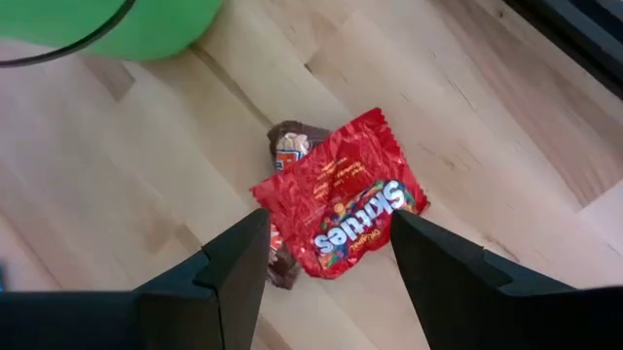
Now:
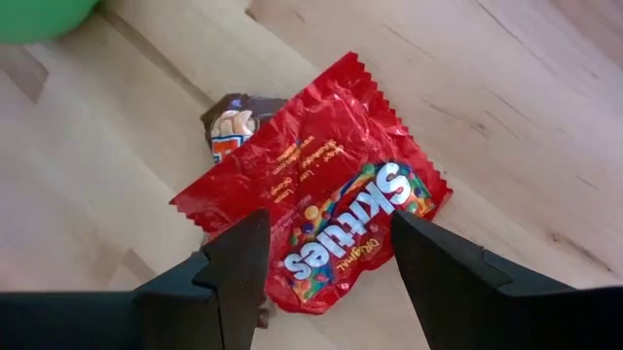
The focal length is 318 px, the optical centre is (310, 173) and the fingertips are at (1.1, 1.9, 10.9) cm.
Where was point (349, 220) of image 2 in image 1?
[362, 215]
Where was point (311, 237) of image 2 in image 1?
[337, 224]
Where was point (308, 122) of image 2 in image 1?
[343, 148]
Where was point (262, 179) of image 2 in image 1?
[309, 182]
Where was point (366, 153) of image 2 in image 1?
[379, 172]
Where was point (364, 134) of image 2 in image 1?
[379, 160]
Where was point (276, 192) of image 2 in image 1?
[317, 191]
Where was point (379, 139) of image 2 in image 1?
[387, 164]
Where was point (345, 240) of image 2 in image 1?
[358, 228]
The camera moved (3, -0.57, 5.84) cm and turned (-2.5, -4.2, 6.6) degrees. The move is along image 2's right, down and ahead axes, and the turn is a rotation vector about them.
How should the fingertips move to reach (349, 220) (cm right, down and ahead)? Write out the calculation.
Same point in image 1: (362, 215)
Lens distortion: small
Without the rotation = (362, 215) rotated by (2.5, 4.2, -6.6) degrees = (390, 194)
Shift in x = 390 - 349 = 41 px
Pixels from centre = 390 - 310 = 80 px
Depth = (focal length × move right - pixels from centre × move ahead) / shift = (318 × 3 - 80 × 5.84) / 41 = (954 - 467.2) / 41 = 486.8 / 41 = 11.9 cm
Right of the camera = (x - centre x) × depth / focal length = (349 - 310) × 11.9 / 318 = 1.5 cm
Down from the camera = (y - centre y) × depth / focal length = (220 - 173) × 11.9 / 318 = 1.8 cm
From the fingertips = (right, down, depth) - fingertips = (1.5, 1.8, 11.9) - (1.1, 1.9, 10.9) = (0.4, -0.1, 1.0) cm
Between the fingers? maybe
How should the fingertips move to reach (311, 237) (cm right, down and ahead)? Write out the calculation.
Same point in image 1: (337, 224)
Lens distortion: small
Without the rotation = (337, 224) rotated by (2.5, 4.2, -6.6) degrees = (365, 206)
Shift in x = 365 - 311 = 54 px
Pixels from centre = 365 - 310 = 55 px
Depth = (focal length × move right - pixels from centre × move ahead) / shift = (318 × 3 - 55 × 5.84) / 54 = (954 - 321.2) / 54 = 632.8 / 54 = 11.7 cm
Right of the camera = (x - centre x) × depth / focal length = (311 - 310) × 11.7 / 318 = 0.0 cm
Down from the camera = (y - centre y) × depth / focal length = (237 - 173) × 11.7 / 318 = 2.4 cm
From the fingertips = (right, down, depth) - fingertips = (0.0, 2.4, 11.7) - (1.1, 1.9, 10.9) = (-1.1, 0.5, 0.8) cm
Between the fingers? maybe
